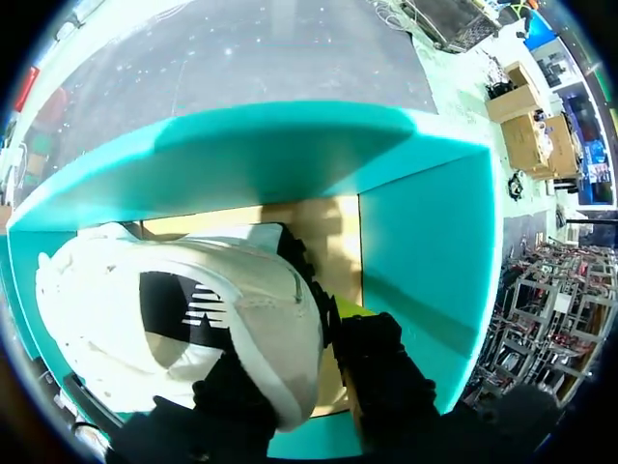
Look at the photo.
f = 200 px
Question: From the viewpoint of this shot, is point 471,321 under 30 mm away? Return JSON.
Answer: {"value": false}

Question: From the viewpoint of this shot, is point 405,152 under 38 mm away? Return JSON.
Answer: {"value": false}

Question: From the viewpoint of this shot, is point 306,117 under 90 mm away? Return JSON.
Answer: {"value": true}

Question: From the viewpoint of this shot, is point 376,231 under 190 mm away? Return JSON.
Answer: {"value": true}

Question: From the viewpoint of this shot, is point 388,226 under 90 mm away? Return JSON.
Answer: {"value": false}

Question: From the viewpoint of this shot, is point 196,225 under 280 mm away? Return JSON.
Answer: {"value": true}

